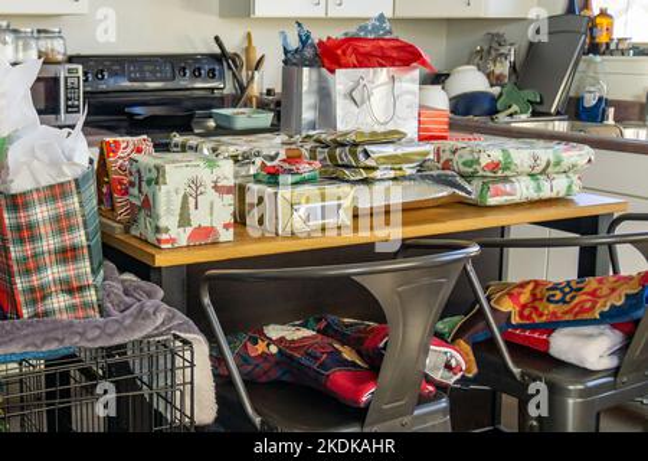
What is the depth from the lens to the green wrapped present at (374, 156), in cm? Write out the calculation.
Opposite edges: (315, 155), (432, 155)
Actual size across the line of sight ≈ 25.5 cm
Size in pixels = 432 − 315 = 117 px
Focal length ≈ 1040 px
Depth = focal length × actual size ÷ size in pixels = 1040 × 25.5 ÷ 117 = 226.7 cm
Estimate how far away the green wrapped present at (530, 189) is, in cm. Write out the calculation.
Opposite edges: (472, 191), (581, 186)
Actual size across the line of sight ≈ 25.4 cm
Size in pixels = √((581 − 472)² + (191 − 186)²) = 109 px
Depth = focal length × actual size ÷ size in pixels = 1040 × 25.4 ÷ 109 = 242.3 cm
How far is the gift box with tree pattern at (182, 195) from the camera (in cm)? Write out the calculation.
Opposite edges: (128, 198), (234, 198)
Actual size across the line of sight ≈ 20.0 cm
Size in pixels = 234 − 128 = 106 px
Depth = focal length × actual size ÷ size in pixels = 1040 × 20.0 ÷ 106 = 196.2 cm
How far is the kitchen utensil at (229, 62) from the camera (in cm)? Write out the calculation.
Opposite edges: (217, 34), (242, 93)
Actual size across the line of sight ≈ 30.0 cm
Size in pixels = √((242 − 217)² + (93 − 34)²) = 64 px
Depth = focal length × actual size ÷ size in pixels = 1040 × 30.0 ÷ 64 = 487.5 cm
